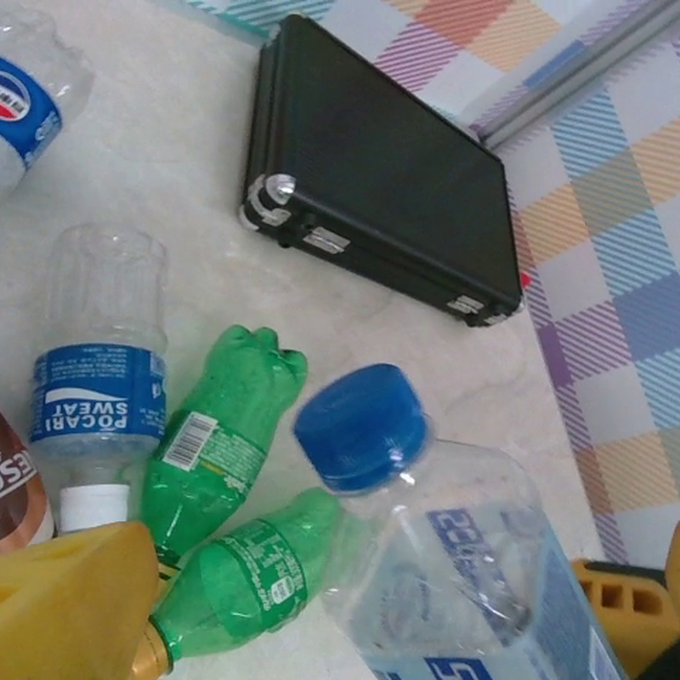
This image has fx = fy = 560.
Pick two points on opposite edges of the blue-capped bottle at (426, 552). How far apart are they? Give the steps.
Actual span ≈ 6.5 cm
Opposite edges: (327, 599), (540, 500)
Span in pixels = √((540 - 327)² + (599 - 500)²) = 235 px
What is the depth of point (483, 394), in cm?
58.7
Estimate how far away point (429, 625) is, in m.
0.131
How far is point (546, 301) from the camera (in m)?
0.790
